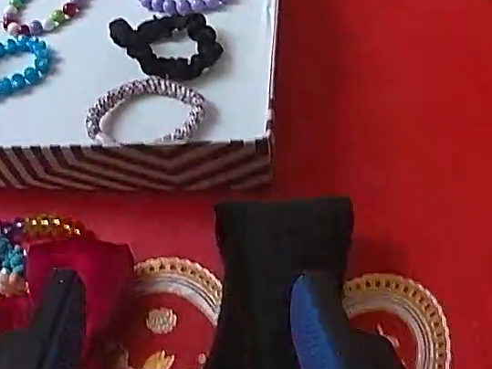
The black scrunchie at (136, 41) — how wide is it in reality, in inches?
2 inches, roughly.
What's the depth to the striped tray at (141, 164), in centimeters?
That's 25 centimeters.
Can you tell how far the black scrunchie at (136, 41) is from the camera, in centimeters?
Maybe 31 centimeters.
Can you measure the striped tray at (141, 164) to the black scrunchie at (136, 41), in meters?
Around 0.09 meters.
